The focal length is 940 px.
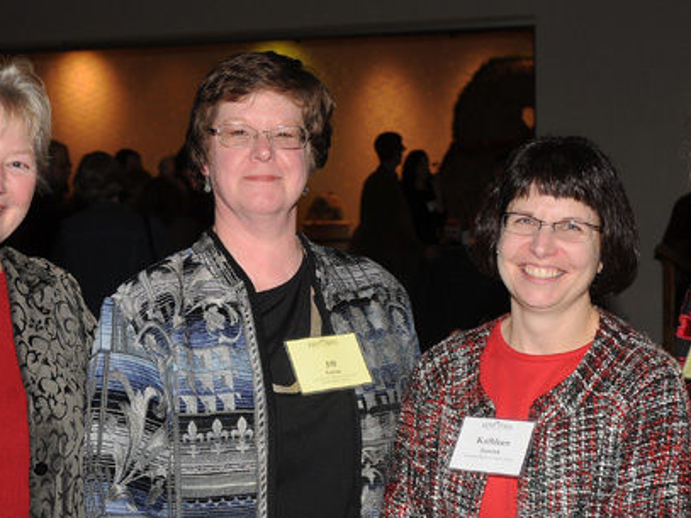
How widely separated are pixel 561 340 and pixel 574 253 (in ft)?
0.61

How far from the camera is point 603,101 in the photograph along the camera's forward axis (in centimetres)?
717

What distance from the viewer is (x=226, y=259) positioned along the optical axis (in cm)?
210

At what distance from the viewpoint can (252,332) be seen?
2.04 m

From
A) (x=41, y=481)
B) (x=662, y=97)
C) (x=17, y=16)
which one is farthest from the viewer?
(x=17, y=16)

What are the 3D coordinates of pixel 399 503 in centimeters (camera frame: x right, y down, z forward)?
(11, 50, 193)

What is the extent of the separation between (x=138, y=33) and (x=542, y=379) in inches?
283

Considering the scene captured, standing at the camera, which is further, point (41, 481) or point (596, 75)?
point (596, 75)

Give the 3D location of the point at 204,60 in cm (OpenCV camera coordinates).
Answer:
(-135, -190, 901)

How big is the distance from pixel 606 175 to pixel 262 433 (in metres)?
0.89

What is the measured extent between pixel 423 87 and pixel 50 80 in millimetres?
3778

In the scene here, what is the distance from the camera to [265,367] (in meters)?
2.01

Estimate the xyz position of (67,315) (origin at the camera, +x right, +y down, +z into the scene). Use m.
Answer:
(-0.67, 0.14, 2.28)

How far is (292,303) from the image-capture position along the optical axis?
2.16 meters

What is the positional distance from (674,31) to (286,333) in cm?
579

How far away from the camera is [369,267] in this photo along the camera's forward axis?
230 cm

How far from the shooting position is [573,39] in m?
7.22

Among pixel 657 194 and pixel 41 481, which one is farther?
pixel 657 194

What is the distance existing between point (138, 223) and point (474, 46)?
4344 mm

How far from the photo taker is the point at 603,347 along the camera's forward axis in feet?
6.09

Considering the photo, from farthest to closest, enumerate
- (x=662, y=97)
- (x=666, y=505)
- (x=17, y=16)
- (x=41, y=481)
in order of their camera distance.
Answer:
(x=17, y=16) → (x=662, y=97) → (x=41, y=481) → (x=666, y=505)

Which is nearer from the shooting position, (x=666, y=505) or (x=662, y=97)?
(x=666, y=505)

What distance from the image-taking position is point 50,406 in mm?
2117
